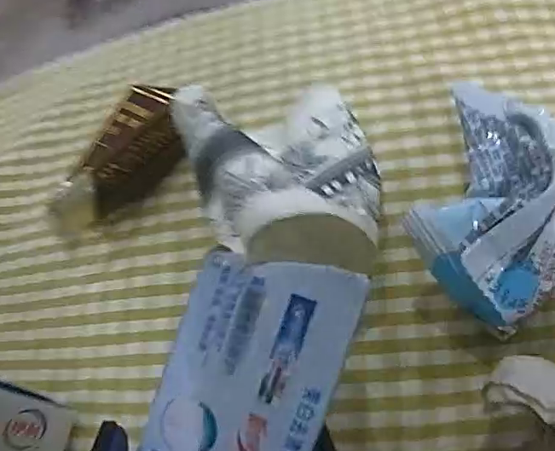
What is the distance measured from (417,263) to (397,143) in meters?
0.054

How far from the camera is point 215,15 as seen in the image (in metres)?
0.296

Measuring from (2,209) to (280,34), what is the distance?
0.593 feet

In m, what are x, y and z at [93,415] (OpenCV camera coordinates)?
(-0.074, 0.076, 0.193)

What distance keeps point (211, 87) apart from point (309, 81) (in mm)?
52

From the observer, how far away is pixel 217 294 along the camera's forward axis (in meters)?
0.118

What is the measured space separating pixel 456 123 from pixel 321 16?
0.102 m

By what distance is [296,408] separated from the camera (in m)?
0.101

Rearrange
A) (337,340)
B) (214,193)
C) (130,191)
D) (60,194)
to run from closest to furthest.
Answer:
1. (337,340)
2. (214,193)
3. (60,194)
4. (130,191)

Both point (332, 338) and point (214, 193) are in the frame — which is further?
point (214, 193)

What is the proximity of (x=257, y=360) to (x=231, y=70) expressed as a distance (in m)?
0.192

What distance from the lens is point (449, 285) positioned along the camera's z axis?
0.160 m

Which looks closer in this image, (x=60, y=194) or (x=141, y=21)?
(x=60, y=194)

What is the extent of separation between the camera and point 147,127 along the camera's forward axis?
224mm

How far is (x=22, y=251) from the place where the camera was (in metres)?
0.250

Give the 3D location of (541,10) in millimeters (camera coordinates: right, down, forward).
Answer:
(134, -111, 224)

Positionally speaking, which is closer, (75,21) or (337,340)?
(337,340)

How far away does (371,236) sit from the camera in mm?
157

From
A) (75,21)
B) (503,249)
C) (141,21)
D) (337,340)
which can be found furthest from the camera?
(75,21)

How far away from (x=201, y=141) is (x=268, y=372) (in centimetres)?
10.2

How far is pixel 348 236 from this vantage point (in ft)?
0.515

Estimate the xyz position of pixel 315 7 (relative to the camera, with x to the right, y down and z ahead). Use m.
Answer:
(0.023, -0.121, 0.273)

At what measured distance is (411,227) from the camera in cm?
15.8
